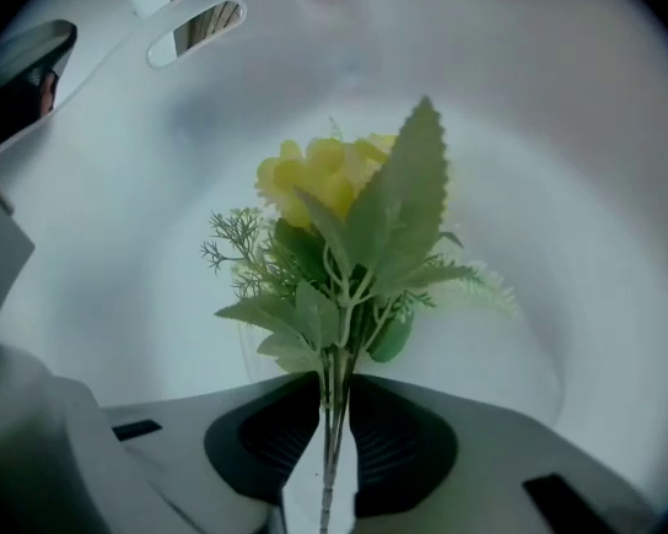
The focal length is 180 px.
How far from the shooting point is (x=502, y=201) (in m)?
0.163

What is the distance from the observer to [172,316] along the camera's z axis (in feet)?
0.801

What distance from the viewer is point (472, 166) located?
7.08 inches

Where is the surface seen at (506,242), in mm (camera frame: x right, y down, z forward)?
(188, -29, 157)

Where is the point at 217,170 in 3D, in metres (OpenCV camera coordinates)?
(-0.228, -0.192, 0.312)

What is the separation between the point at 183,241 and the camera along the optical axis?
284 millimetres

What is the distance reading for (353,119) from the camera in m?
0.278

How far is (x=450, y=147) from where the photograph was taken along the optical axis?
0.653 feet

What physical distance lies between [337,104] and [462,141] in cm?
24.1

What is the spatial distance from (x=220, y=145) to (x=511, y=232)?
1.724ft

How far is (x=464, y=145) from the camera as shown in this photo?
19.4cm

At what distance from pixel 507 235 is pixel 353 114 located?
1.019ft

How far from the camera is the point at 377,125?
25.9 cm

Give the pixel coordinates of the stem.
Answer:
(330,457)
